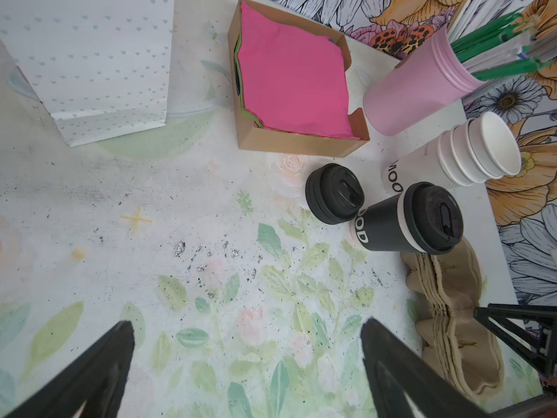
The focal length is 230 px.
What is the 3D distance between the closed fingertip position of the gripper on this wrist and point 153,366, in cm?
20.8

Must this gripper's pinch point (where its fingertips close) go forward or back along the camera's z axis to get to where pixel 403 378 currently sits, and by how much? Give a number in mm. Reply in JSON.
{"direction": "back", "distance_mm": 18}

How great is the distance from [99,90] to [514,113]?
968mm

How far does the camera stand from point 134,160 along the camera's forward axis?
0.27m

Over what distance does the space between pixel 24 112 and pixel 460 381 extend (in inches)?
24.76

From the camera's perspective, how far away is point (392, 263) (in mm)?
443

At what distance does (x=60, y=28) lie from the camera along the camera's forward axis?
13.3 centimetres

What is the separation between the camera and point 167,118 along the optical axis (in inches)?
11.68

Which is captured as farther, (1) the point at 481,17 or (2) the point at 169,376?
(1) the point at 481,17

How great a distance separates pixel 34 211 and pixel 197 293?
0.18 m

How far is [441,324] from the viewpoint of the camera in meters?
0.39

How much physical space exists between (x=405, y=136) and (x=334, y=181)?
0.29m

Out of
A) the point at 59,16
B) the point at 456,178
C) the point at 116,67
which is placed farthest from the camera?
the point at 456,178

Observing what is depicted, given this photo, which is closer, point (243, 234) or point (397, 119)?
point (243, 234)

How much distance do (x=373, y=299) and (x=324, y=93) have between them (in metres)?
0.32

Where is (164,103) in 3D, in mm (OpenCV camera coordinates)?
(-131, -112, 250)

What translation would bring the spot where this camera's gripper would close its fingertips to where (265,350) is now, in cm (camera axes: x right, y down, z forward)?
(-0.6, 11.5, 19.8)

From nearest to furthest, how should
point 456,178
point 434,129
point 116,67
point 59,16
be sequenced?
point 59,16
point 116,67
point 456,178
point 434,129

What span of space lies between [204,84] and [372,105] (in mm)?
338

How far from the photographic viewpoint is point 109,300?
0.22 meters

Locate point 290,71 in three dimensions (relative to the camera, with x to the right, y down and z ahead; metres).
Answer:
(0.017, -0.201, 0.366)

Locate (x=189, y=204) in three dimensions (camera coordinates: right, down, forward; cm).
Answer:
(-11.4, -0.5, 28.6)

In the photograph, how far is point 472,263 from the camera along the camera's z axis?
17.06 inches

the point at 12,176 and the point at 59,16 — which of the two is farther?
the point at 12,176

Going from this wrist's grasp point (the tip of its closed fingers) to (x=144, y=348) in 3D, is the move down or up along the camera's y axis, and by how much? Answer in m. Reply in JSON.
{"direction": "down", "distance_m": 0.088}

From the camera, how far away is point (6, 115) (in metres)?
0.21

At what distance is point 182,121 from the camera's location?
1.005 ft
